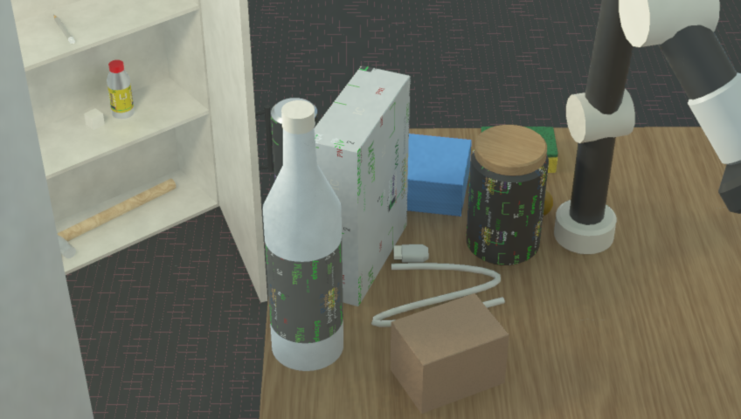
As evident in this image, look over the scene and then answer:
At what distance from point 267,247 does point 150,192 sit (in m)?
1.589

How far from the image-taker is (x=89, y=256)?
2659mm

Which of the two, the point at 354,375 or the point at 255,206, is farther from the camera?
the point at 255,206

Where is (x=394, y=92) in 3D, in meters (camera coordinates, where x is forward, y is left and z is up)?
(1.353, -0.025, 0.123)

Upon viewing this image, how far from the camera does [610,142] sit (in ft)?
4.559

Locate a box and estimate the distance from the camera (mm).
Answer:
[438,174], 1511 mm

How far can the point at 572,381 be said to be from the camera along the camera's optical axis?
1313mm

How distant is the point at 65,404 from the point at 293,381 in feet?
2.095

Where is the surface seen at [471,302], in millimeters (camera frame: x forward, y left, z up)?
(1304, -103, -95)

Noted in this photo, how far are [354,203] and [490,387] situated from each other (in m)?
0.233

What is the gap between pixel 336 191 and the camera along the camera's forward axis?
131.1 cm

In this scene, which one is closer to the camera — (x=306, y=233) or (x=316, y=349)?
(x=306, y=233)

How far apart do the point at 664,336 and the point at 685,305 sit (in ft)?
0.188

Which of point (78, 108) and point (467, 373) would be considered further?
point (78, 108)

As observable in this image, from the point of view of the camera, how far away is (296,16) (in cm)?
344.8

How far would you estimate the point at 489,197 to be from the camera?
54.92 inches

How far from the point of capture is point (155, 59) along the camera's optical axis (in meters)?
2.695

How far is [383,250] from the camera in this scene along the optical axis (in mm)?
1440
